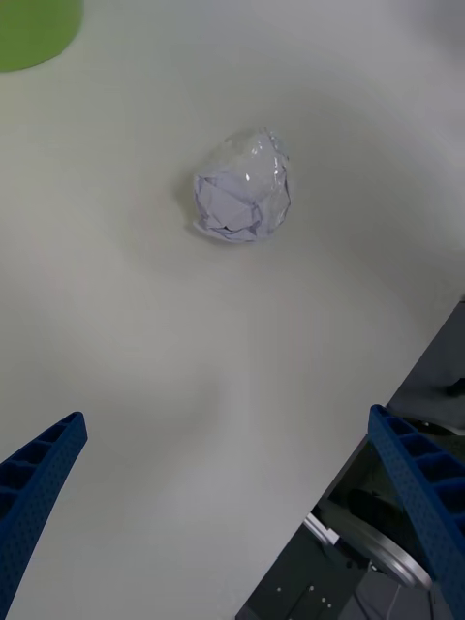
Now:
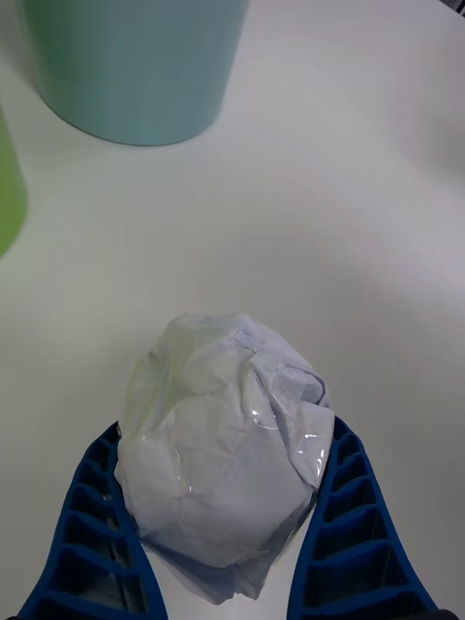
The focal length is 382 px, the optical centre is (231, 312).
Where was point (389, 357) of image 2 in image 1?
[348, 163]
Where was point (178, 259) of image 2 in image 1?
[198, 67]
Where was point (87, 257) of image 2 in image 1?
[130, 55]
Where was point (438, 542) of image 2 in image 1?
[356, 278]
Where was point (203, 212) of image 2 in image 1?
[220, 34]
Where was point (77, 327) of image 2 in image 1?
[122, 104]
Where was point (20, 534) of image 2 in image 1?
[89, 219]
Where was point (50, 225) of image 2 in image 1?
[101, 25]
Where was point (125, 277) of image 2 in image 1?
[157, 74]
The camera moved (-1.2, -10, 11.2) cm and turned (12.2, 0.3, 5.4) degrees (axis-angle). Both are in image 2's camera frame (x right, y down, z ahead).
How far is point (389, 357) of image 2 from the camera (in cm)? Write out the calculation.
In image 1: (348, 163)
Lens distortion: small
Corrected for the turn = (348, 163) rotated by (-12.2, -0.3, -5.4) degrees = (329, 241)
Parallax in y = 241 - 357 = -116 px
Pixels from centre = 241 - 312 = -71 px
Depth = (focal length * move down - pixels from centre * move ahead) / parallax = (382 * (-10) - (-71) * 11.2) / (-116) = (-3820 - (-795.2)) / (-116) = -3024.8 / (-116) = 26.1 cm
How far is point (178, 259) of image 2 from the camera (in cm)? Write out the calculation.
In image 1: (198, 67)
Lens distortion: small
Corrected for the turn = (198, 67) rotated by (-12.2, -0.3, -5.4) degrees = (182, 173)
Parallax in y = 173 - 259 = -86 px
Pixels from centre = 173 - 312 = -139 px
Depth = (focal length * move down - pixels from centre * move ahead) / parallax = (382 * (-10) - (-139) * 11.2) / (-86) = (-3820 - (-1556.8)) / (-86) = -2263.2 / (-86) = 26.3 cm
